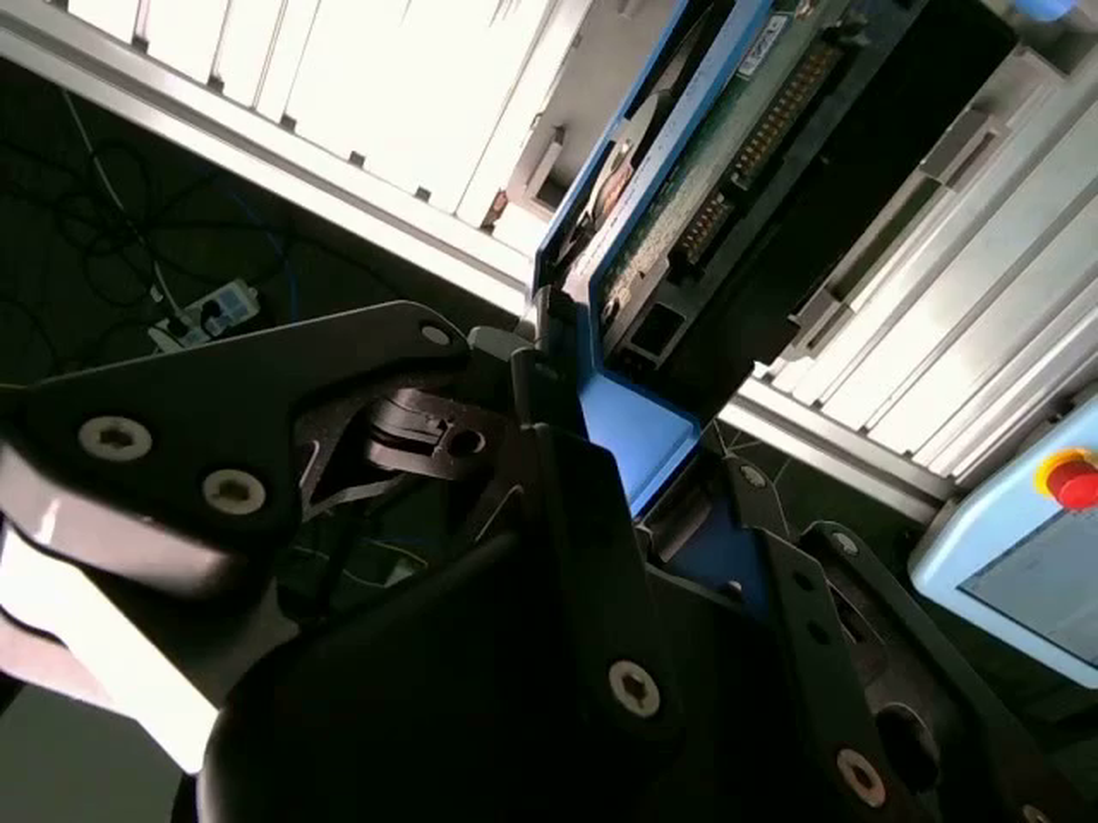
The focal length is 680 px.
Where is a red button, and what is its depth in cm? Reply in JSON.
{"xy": [1073, 480], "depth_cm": 40.0}
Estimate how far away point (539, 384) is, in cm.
11.2
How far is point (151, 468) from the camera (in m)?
0.067
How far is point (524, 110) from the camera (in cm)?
35.6
